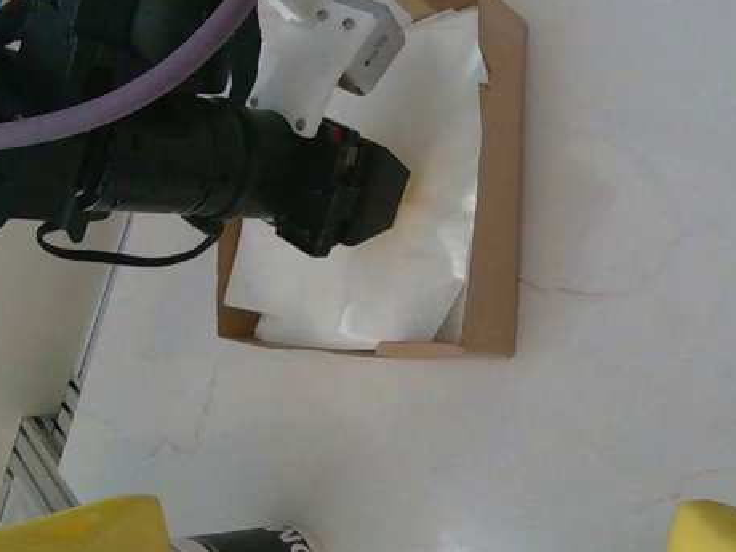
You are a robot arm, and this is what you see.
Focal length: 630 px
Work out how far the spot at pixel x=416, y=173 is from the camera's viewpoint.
Approximately 39 centimetres.
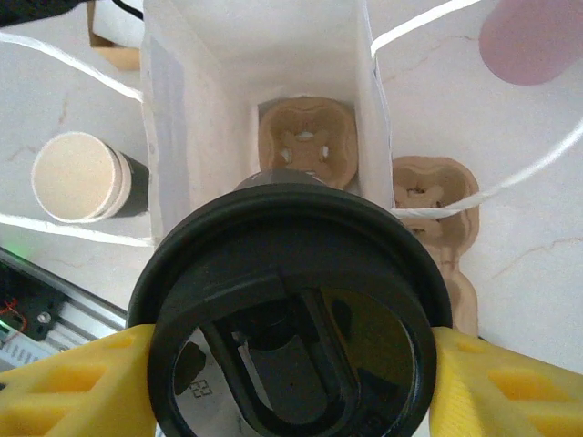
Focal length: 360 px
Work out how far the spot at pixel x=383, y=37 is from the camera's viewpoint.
Approximately 42 centimetres.
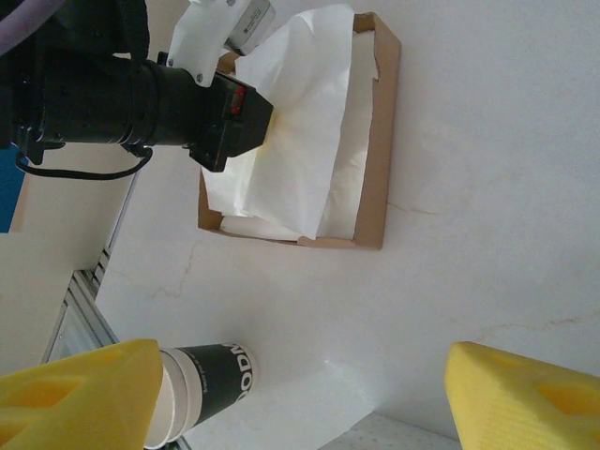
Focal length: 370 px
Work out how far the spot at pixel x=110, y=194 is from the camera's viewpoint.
Approximately 71 centimetres.
